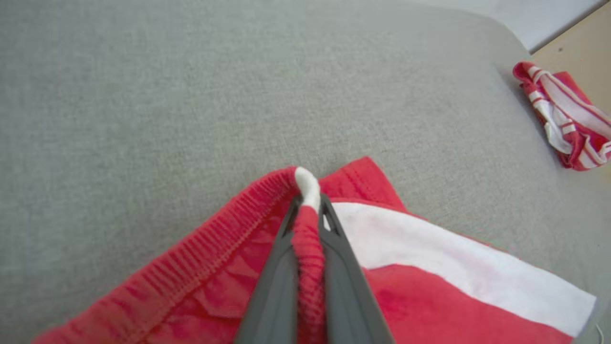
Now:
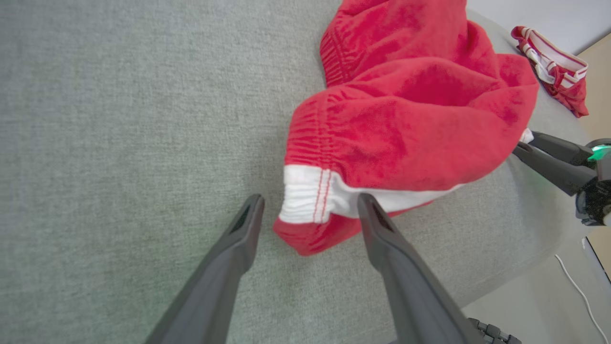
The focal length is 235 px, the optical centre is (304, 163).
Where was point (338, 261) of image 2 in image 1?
out of view
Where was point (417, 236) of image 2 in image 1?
out of view
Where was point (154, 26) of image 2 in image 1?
out of view
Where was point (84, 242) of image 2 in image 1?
out of view
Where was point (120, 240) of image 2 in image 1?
out of view
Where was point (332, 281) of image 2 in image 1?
out of view
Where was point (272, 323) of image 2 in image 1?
out of view
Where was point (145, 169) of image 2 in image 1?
out of view
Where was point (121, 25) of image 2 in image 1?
out of view
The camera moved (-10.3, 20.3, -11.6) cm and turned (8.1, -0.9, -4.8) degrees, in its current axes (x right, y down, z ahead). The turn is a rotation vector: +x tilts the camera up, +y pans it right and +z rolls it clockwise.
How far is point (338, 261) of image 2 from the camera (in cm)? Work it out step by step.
In image 1: out of view, so can't triangulate
Depth ≈ 13.2 cm
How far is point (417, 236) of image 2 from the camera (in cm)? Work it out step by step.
In image 1: out of view, so can't triangulate
Depth ≈ 16.1 cm
